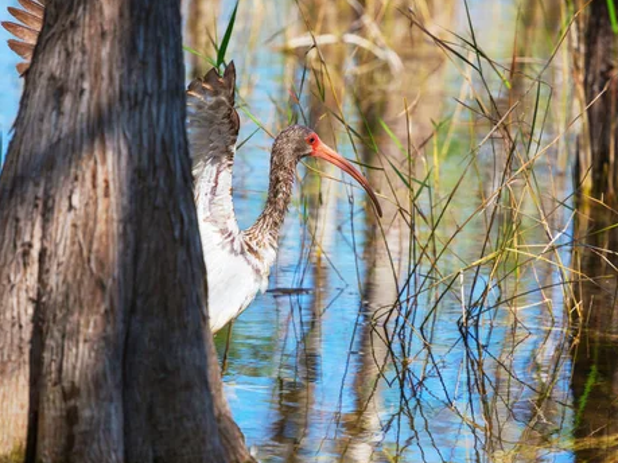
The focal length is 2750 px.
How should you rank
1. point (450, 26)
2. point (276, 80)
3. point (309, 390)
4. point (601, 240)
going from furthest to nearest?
point (450, 26), point (276, 80), point (601, 240), point (309, 390)

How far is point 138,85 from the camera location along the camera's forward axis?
8811mm

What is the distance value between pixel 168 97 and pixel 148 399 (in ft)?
3.23

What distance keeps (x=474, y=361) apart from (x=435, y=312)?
5.29 ft

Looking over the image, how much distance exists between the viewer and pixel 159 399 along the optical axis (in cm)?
889

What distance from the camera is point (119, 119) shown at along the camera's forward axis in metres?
8.75

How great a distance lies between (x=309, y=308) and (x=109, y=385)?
7310 mm

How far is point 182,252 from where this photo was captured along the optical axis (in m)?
9.01

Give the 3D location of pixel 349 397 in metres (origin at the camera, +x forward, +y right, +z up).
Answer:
(12.87, 0.19, -0.78)

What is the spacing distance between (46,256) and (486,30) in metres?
29.4

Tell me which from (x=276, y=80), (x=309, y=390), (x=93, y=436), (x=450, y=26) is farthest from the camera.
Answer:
(x=450, y=26)

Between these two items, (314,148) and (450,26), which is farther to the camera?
(450,26)

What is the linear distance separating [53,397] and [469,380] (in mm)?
5080

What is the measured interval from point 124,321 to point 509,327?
686cm

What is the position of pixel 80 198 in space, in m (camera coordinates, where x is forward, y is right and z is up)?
(8.67, -0.72, 0.10)

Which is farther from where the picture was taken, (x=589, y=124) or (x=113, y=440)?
(x=589, y=124)

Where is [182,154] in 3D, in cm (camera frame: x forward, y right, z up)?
(908, -42, 26)

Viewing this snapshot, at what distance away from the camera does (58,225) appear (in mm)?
8680

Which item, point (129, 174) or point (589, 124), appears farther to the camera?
point (589, 124)

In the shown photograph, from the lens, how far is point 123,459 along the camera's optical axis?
8.71 meters

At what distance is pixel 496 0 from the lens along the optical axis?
4382 cm

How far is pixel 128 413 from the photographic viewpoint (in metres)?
8.85

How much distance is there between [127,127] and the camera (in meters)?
8.76
